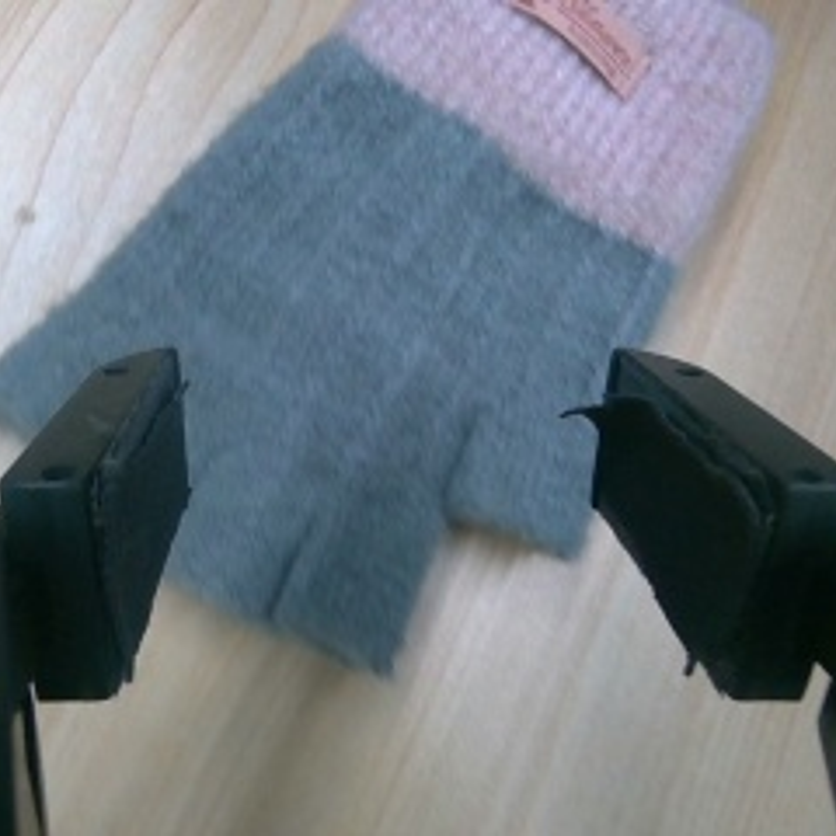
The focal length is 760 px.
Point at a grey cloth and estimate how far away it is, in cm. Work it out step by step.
Location: (388, 304)
Opposite edges: (167, 193), (565, 553)
Size in the image = sqrt((565 - 167)**2 + (553 - 193)**2) = 537 px
True size ~ 11.6 cm
Distance = focal length * true size / size in the image = 760 * 11.6 / 537 = 16.4 cm
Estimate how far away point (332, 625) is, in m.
0.150
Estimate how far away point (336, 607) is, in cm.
15.1
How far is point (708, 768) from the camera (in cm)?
15.8
